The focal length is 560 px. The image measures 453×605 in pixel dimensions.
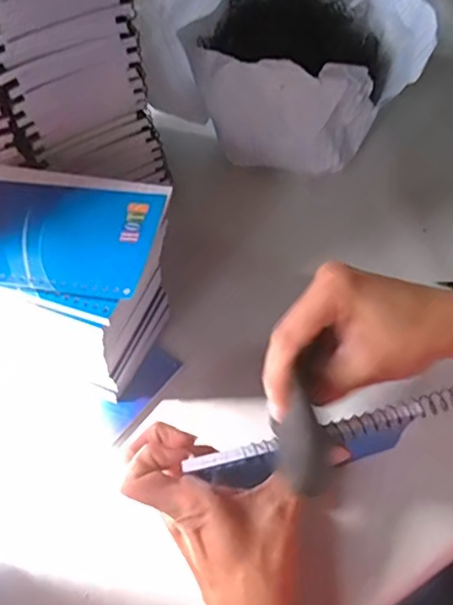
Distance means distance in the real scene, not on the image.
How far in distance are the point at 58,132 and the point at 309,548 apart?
0.33 meters

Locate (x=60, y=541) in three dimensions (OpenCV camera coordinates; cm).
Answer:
(-10.6, 15.2, 35.6)

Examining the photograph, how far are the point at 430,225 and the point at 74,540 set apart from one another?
35.0cm

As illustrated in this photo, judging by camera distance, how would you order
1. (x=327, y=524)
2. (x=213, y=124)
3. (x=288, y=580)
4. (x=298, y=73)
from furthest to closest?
(x=213, y=124)
(x=298, y=73)
(x=327, y=524)
(x=288, y=580)

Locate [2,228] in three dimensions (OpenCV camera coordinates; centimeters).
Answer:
(-13.9, -4.6, 35.1)

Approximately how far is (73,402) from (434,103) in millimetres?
425

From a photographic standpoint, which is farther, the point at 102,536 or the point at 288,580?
the point at 102,536

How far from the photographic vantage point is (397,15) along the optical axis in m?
0.51

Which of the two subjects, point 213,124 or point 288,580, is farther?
point 213,124

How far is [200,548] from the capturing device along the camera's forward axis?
289 millimetres

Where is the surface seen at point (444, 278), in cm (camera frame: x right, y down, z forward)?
(17.1, -1.9, 44.2)

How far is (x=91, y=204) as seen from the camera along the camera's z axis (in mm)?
357

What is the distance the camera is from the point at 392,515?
353mm

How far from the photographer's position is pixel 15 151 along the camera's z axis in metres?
0.39

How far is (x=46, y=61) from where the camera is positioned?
1.164 feet

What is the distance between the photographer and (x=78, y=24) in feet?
1.14

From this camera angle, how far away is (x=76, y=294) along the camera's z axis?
1.051 feet

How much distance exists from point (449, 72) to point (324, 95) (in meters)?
0.20

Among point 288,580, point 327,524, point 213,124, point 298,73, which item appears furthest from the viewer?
point 213,124

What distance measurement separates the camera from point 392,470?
36.7 centimetres

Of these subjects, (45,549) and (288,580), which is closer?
(288,580)

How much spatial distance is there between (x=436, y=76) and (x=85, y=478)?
0.48 meters

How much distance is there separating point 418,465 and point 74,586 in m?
0.23
